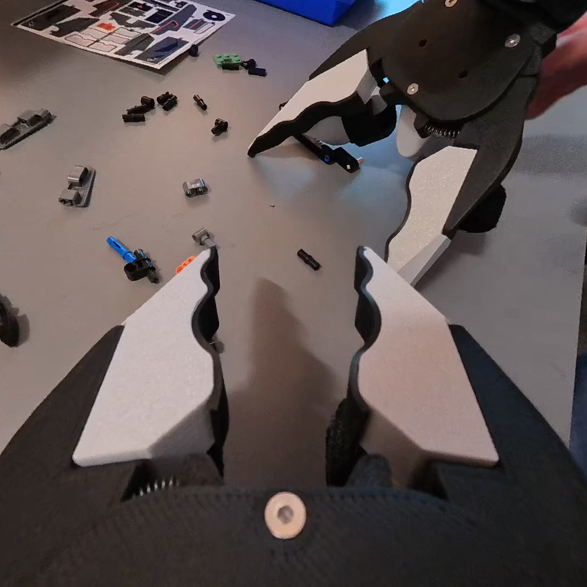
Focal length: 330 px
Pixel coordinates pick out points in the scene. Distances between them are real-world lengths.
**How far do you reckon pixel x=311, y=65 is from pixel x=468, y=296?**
28 cm

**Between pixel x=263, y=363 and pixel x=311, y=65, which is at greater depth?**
pixel x=311, y=65

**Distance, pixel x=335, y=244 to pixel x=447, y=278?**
8 cm

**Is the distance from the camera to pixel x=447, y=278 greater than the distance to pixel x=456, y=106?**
yes

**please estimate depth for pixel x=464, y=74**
15 cm

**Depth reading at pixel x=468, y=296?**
21 cm

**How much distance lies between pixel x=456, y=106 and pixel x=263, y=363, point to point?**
16 cm

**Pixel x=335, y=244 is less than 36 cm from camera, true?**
yes

